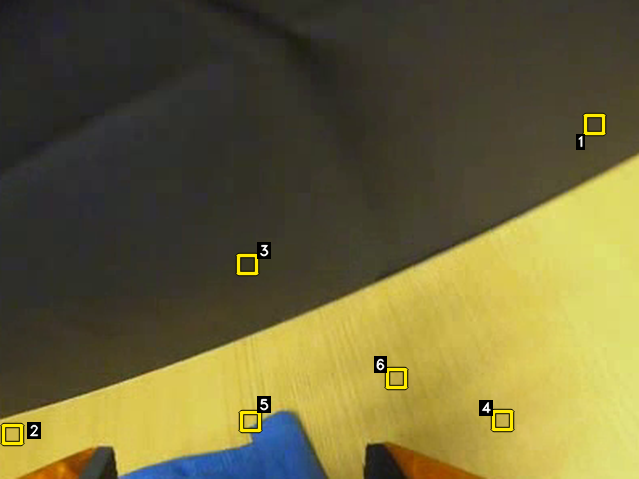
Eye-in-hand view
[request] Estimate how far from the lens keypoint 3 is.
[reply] About 0.32 m.
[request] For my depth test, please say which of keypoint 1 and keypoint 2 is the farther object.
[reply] Keypoint 2.
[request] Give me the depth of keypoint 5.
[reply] About 0.34 m.
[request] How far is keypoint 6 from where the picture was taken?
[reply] About 0.33 m.
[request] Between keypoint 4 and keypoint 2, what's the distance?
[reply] About 0.45 m.
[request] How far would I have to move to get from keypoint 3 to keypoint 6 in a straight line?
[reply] About 0.13 m.
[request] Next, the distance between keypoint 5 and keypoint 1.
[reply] About 0.33 m.
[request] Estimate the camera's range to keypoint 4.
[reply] About 0.28 m.
